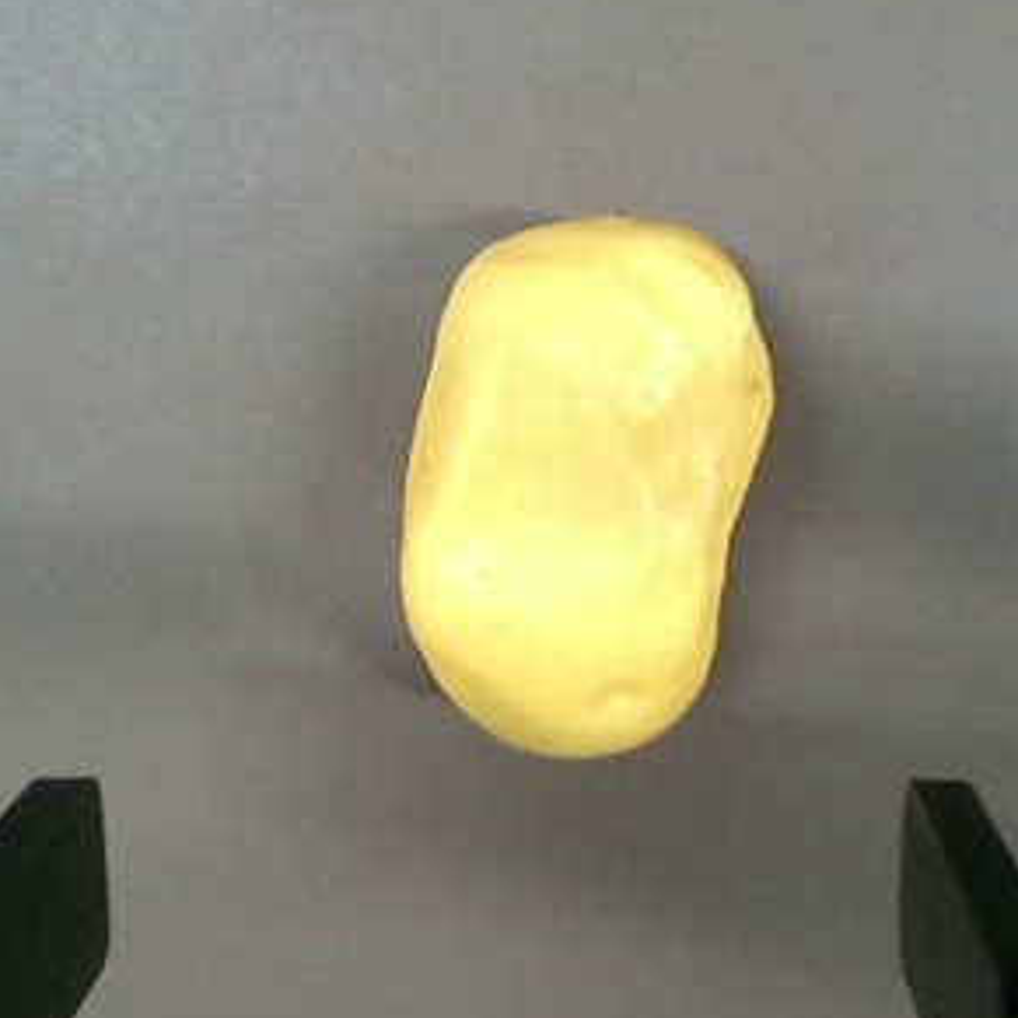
Operator: Width across the potato, please.
Robot: Approx. 5.2 cm.
Operator: Let me know the length of the potato.
Robot: Approx. 8.5 cm.
Operator: What's the distance from my viewpoint to the potato?
Robot: Approx. 20.0 cm.
